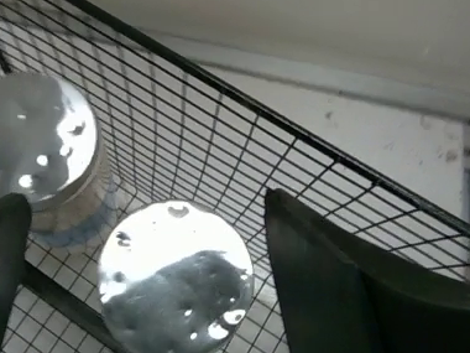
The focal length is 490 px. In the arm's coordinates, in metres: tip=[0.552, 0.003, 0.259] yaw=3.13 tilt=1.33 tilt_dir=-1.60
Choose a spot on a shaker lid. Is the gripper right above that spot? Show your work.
Shaker lid: at (176, 278)
Spot straight below the gripper: (146, 231)
Error right in the image ≈ 0.011 m
Error up in the image ≈ -0.016 m
Image right, in the arm's axes = (cos(yaw), sin(yaw)) = (cos(3.13), sin(3.13)) = (-1.000, 0.012)
Image up, in the arm's axes = (-sin(yaw), cos(yaw)) = (-0.012, -1.000)
Move = error right × image right + error up × image up = 0.011 × (-1.000, 0.012) + (-0.016) × (-0.012, -1.000) = (-0.011, 0.016) m
New position = tip + move = (0.552, 0.003) + (-0.011, 0.016) = (0.541, 0.019) m
Distance to move = √((-0.011)² + 0.016²) = 0.019 m
Lined up (within 0.02 m)? 0.019 < 0.02, so yes
